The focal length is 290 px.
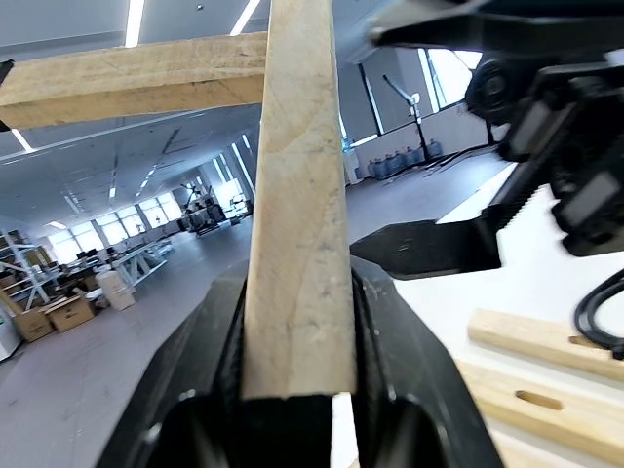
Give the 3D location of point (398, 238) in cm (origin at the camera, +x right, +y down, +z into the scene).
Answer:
(3.8, -0.5, 12.8)

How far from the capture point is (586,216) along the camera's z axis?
96 mm

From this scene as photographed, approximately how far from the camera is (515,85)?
5.00 inches

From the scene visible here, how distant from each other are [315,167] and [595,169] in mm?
94

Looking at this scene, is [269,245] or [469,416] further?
[269,245]

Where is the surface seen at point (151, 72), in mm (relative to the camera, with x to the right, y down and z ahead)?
(-68, -75, 126)

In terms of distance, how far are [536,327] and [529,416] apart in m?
0.11

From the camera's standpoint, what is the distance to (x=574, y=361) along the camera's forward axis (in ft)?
0.84

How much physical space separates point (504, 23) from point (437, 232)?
76 millimetres

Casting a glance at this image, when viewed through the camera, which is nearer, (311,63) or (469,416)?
(469,416)

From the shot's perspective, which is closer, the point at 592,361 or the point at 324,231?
the point at 324,231

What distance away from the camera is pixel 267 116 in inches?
3.54

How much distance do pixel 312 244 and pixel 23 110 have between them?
6.04 inches

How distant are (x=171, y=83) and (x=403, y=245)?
119mm

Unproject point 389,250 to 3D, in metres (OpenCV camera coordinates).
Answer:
(0.033, 0.000, 0.125)

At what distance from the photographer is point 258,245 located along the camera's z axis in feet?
0.23

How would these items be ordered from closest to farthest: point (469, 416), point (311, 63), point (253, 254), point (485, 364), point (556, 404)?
1. point (469, 416)
2. point (253, 254)
3. point (311, 63)
4. point (556, 404)
5. point (485, 364)

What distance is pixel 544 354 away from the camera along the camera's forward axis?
277 millimetres

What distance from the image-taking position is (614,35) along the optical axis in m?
0.09

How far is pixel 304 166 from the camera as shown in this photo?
82 mm

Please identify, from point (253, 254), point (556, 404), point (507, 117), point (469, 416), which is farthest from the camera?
point (556, 404)

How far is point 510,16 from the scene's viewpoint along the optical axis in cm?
9.5

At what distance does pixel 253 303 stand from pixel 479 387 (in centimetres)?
27.3
